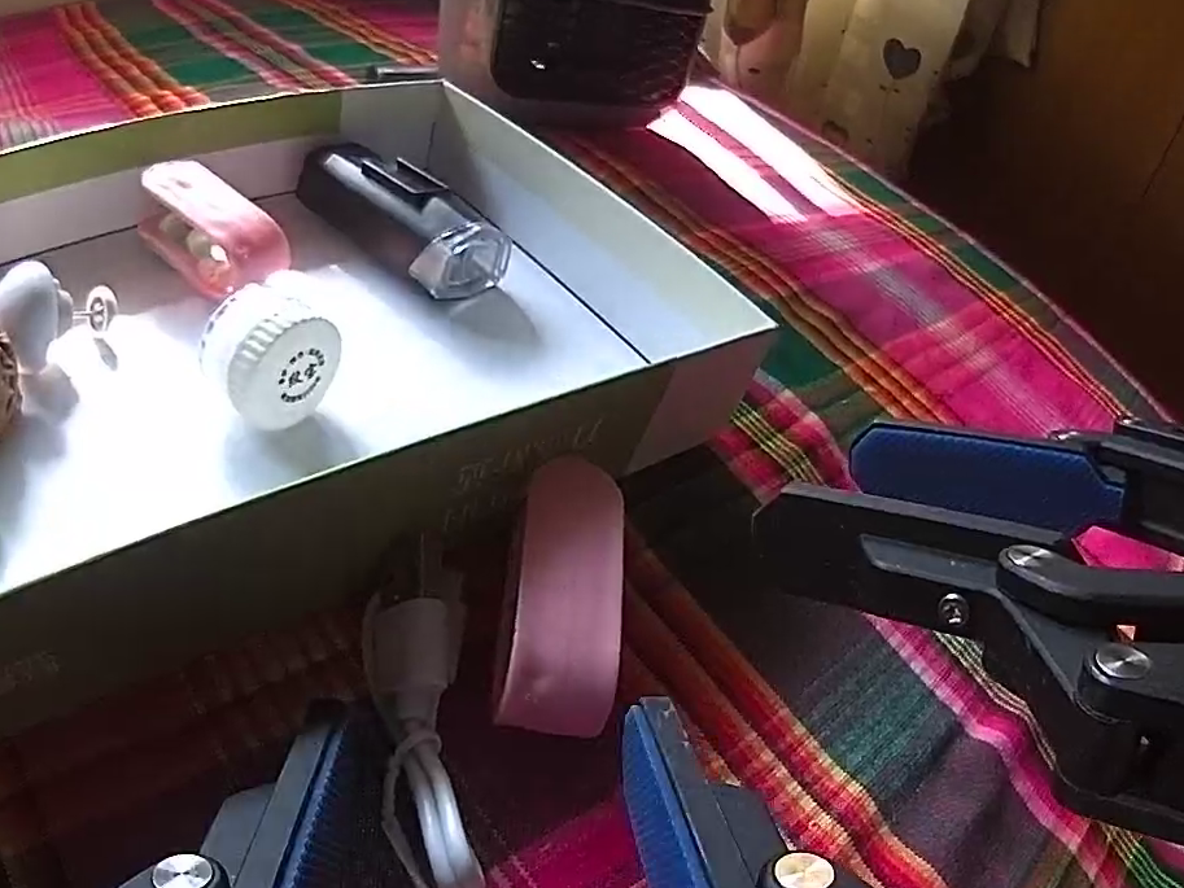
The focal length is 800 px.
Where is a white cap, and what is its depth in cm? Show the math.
Pixel: (274, 357)
Edge pixels: (225, 397), (318, 309)
Span in the image = √((318 − 225)² + (397 − 309)²) = 128 px
True span ≈ 2.6 cm
Distance from the camera = focal length × true span / span in the image = 800 × 2.6 / 128 = 16.2 cm
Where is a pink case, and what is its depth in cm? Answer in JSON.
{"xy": [563, 603], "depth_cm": 12.7}
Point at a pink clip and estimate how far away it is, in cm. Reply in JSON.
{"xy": [213, 233], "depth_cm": 17.8}
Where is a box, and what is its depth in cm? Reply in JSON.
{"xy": [180, 571], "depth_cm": 10.9}
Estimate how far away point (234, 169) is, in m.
0.216
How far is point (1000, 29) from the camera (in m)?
0.697
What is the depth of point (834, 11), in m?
0.681
